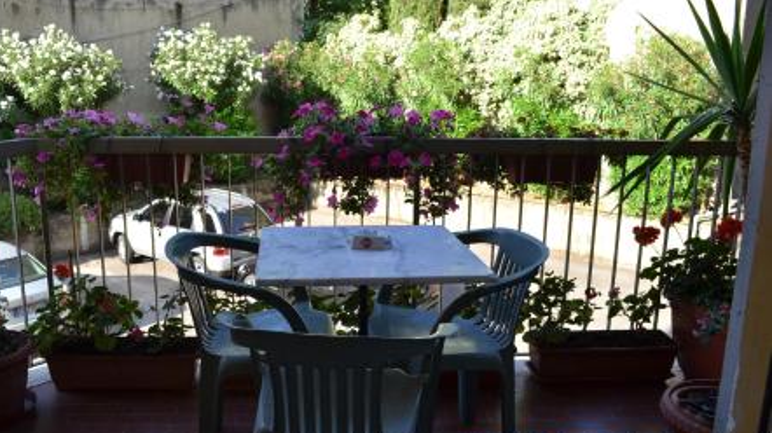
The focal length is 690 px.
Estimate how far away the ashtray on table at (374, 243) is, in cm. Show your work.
Edges: (351, 242), (391, 242)
Actual size ~ 13.8 cm
Size in pixels = 391 - 351 = 40 px
Distance = focal length * actual size / size in pixels = 690 * 13.8 / 40 = 238.1 cm
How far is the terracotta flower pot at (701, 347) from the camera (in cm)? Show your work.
Edges: (692, 301), (692, 379)
Actual size ~ 31.6 cm
Size in pixels = 379 - 301 = 78 px
Distance = focal length * actual size / size in pixels = 690 * 31.6 / 78 = 279.5 cm
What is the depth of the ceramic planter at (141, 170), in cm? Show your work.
Edges: (105, 170), (190, 170)
Actual size ~ 36.8 cm
Size in pixels = 190 - 105 = 85 px
Distance = focal length * actual size / size in pixels = 690 * 36.8 / 85 = 298.7 cm
